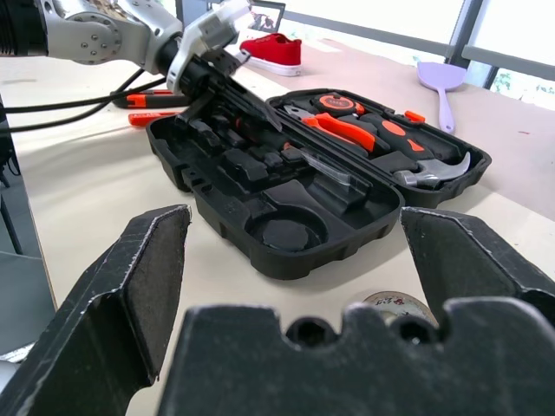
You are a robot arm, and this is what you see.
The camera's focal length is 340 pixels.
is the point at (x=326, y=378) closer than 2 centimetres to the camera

no

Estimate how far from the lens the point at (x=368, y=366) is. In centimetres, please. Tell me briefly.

It's 4.3 centimetres away.

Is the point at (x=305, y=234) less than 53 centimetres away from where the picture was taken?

yes

